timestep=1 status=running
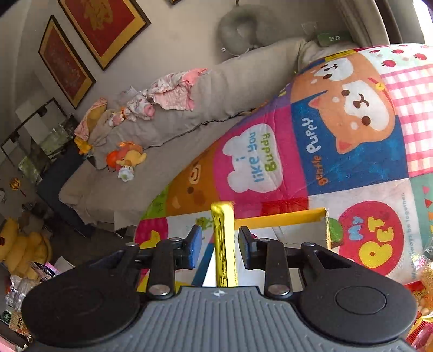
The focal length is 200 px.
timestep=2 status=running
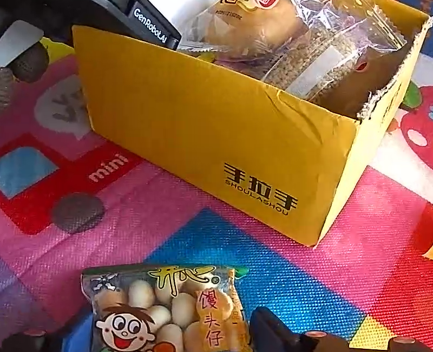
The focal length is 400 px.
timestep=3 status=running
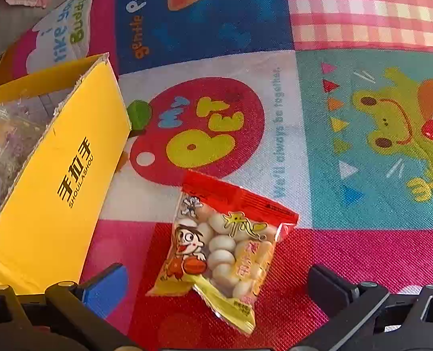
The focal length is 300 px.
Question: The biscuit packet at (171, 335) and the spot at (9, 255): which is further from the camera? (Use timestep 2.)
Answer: Of the biscuit packet at (171, 335) and the spot at (9, 255), the one sitting further away is the spot at (9, 255).

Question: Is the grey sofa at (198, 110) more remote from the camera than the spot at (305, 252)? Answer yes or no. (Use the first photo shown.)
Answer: Yes.

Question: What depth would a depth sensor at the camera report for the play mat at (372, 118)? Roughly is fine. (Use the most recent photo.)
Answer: The distance from the camera to the play mat at (372, 118) is 222 millimetres.

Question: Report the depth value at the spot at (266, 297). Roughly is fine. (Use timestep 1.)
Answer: The depth at the spot at (266, 297) is 55 millimetres.

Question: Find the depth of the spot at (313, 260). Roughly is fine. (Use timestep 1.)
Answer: The camera's distance to the spot at (313, 260) comes out to 74 millimetres.

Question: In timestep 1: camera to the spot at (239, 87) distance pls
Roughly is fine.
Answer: In camera coordinates, the spot at (239, 87) has a depth of 916 millimetres.

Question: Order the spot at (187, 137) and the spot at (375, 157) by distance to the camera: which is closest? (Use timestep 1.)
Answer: In the depth comparison of the spot at (187, 137) and the spot at (375, 157), the closer one is the spot at (375, 157).

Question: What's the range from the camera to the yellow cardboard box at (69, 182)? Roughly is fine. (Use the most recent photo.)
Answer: The range from the camera to the yellow cardboard box at (69, 182) is 168 millimetres.

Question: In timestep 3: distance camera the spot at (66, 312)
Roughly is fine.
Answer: In camera coordinates, the spot at (66, 312) has a depth of 69 millimetres.

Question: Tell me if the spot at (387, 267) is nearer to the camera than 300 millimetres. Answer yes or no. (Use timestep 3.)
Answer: Yes.

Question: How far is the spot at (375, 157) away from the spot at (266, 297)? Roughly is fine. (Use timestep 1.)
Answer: distance from the spot at (375, 157) to the spot at (266, 297) is roughly 330 millimetres

